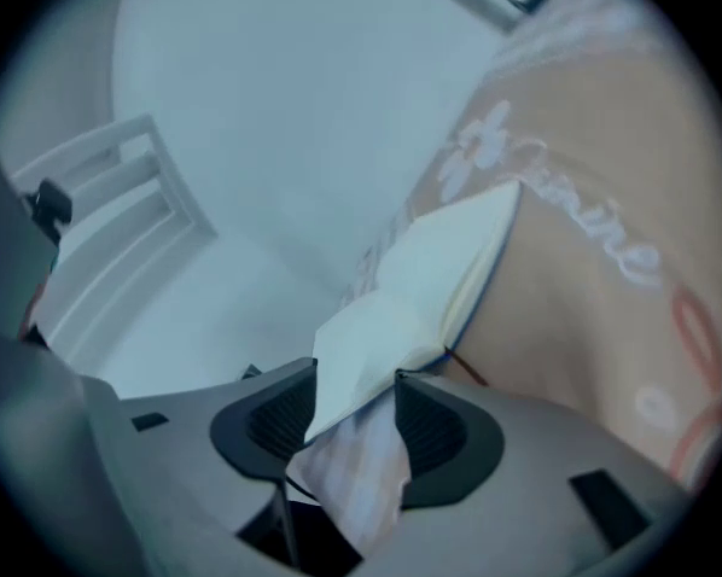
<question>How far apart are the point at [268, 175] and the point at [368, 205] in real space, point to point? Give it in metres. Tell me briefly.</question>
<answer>The distance of the point at [268, 175] from the point at [368, 205] is about 0.339 metres.</answer>
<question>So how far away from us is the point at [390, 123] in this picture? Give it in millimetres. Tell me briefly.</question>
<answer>Looking through the camera, the point at [390, 123] is about 331 millimetres away.</answer>
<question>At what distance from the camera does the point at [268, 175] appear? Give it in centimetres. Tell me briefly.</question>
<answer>The camera sees the point at [268, 175] at a depth of 48.0 centimetres.</answer>
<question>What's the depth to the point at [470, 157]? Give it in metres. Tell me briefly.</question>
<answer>The camera is separated from the point at [470, 157] by 0.199 metres.</answer>
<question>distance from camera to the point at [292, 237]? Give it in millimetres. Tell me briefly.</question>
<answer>The camera sees the point at [292, 237] at a depth of 649 millimetres.</answer>
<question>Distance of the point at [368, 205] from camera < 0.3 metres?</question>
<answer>no</answer>
